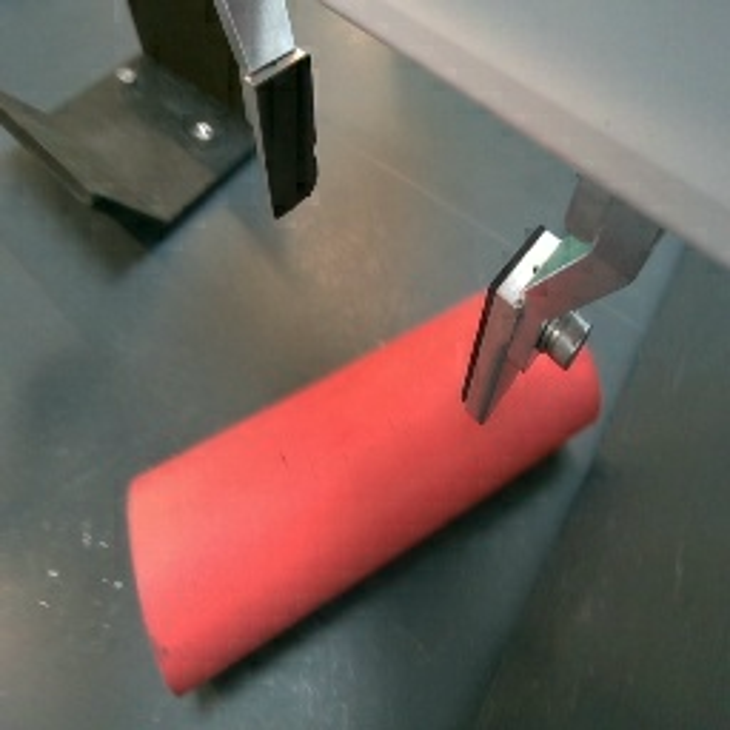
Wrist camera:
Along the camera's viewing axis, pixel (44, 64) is 30.6 cm out.
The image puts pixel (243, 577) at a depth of 12.3 cm.
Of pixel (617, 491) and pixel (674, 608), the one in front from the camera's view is pixel (674, 608).
